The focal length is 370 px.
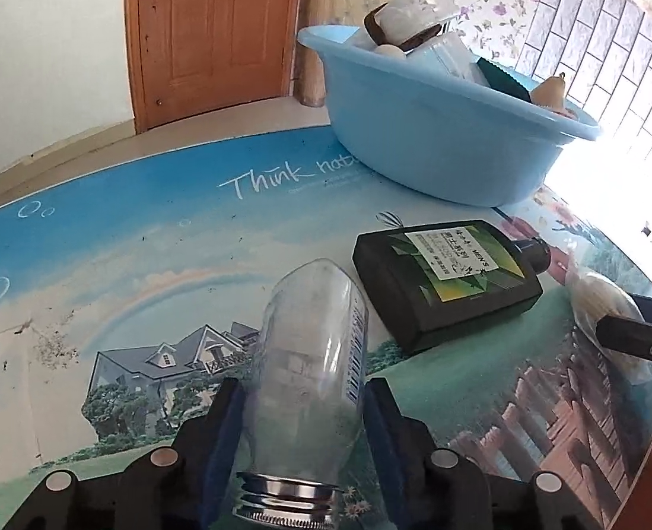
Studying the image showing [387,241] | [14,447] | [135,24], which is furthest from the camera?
[135,24]

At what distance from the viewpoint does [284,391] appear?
0.100 meters

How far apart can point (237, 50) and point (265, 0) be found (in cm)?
30.2

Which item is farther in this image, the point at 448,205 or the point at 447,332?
the point at 448,205

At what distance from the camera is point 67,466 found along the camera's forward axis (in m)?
0.092

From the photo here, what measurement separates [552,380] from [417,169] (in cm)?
15.2

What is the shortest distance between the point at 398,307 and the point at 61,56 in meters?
1.536

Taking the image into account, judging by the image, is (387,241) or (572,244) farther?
(572,244)

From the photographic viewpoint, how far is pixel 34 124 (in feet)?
3.343

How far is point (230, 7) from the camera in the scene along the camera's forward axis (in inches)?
52.10

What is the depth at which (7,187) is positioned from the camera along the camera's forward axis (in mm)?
1037

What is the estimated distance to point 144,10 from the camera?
1071 mm

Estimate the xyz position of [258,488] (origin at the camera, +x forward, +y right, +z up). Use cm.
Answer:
(8.4, -1.8, -6.0)

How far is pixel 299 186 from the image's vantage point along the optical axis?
9.44 inches

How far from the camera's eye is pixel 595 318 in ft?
0.534

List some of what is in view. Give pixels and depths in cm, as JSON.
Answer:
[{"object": "picture-printed worktop", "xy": [61, 283], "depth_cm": 15.3}]

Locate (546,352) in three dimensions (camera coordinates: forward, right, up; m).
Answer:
(0.163, 0.117, -0.043)

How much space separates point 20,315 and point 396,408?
0.178m
